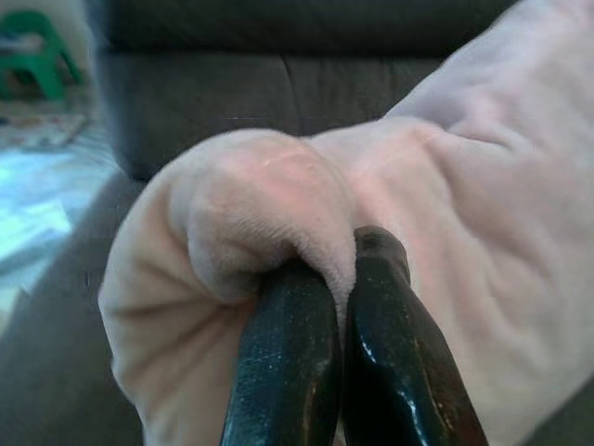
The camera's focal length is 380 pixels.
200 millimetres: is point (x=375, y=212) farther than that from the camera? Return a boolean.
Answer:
false
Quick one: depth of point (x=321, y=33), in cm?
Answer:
I'd say 51.6 centimetres.
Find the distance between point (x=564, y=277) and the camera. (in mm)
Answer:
Looks like 127 millimetres.
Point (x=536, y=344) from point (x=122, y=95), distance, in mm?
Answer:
The distance is about 561 millimetres.
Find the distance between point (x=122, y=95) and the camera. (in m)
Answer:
The depth is 0.523 metres.
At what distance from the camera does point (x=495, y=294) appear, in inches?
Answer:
I'd say 4.7 inches.
